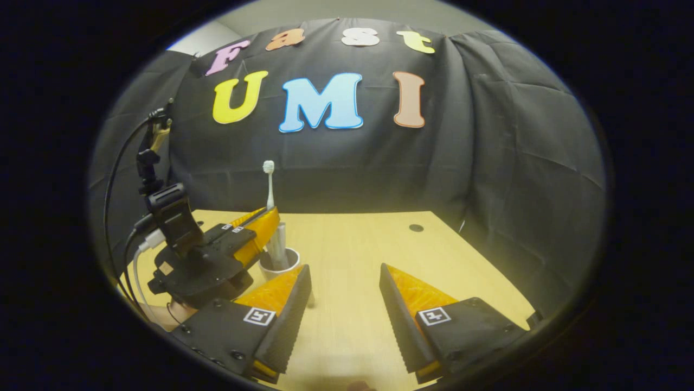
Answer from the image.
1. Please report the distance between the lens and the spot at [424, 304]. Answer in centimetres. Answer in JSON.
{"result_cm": 7.7}
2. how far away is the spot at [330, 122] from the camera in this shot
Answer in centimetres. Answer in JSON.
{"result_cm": 62.3}
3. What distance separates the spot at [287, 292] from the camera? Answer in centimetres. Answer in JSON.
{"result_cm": 9.3}
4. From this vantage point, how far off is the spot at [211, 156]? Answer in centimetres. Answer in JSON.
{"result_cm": 65.0}
